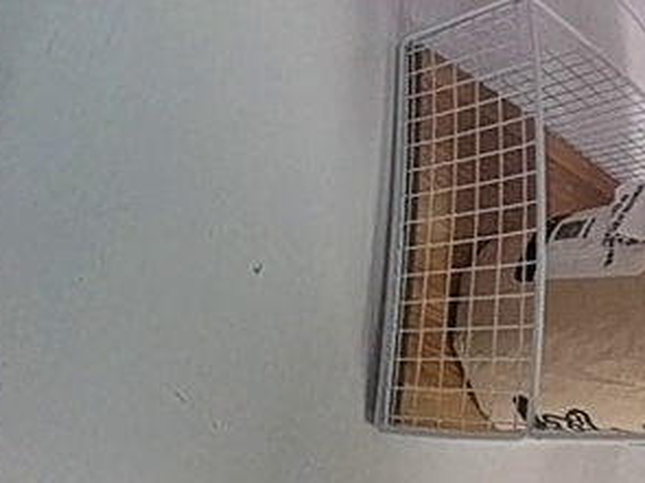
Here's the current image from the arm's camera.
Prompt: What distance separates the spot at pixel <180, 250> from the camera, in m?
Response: 0.275 meters

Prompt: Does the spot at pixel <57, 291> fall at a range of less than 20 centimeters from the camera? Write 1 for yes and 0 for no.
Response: 0

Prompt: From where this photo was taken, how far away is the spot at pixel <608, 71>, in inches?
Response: 23.1 inches

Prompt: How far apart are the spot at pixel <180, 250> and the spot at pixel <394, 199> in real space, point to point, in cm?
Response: 12.8 centimeters

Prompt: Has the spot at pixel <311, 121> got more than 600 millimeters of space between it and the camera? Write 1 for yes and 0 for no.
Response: 0

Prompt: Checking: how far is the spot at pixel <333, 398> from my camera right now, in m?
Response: 0.324 meters

